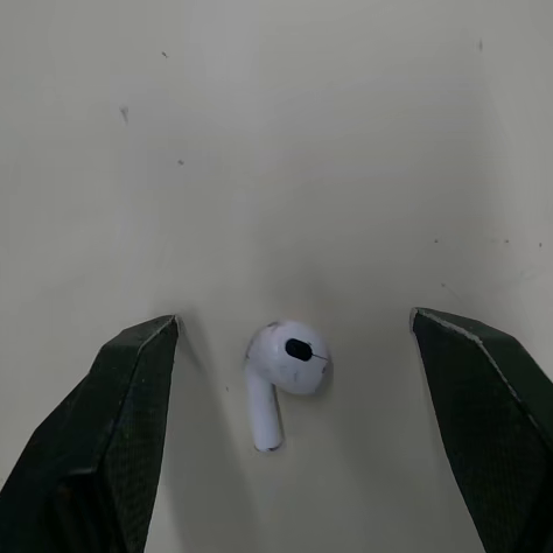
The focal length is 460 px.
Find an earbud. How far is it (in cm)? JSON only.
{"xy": [286, 355], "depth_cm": 9.9}
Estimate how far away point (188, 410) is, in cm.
10.6
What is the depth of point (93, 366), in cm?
7.4
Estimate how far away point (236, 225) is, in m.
0.10
